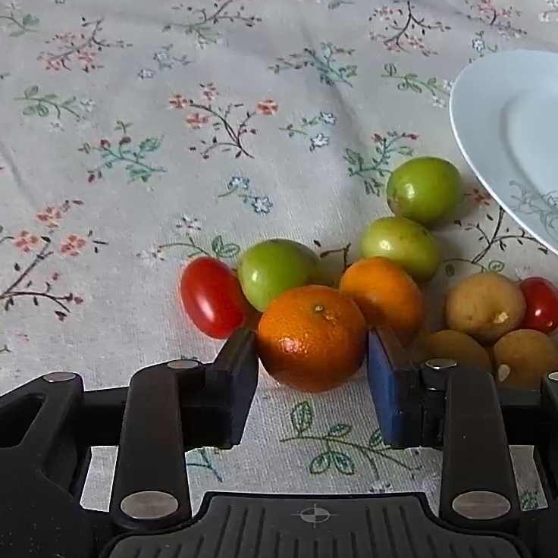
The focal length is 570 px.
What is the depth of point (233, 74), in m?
0.300
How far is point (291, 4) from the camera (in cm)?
35.2
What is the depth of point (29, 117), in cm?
25.5
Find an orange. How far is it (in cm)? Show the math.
Position in the image: (311, 336)
Endpoints: (311, 284), (311, 392)
Size in pixels = 392 - 284 = 108 px
True size ≈ 3.0 cm
Distance from the camera = focal length · true size / size in pixels = 570 · 3.0 / 108 = 15.8 cm
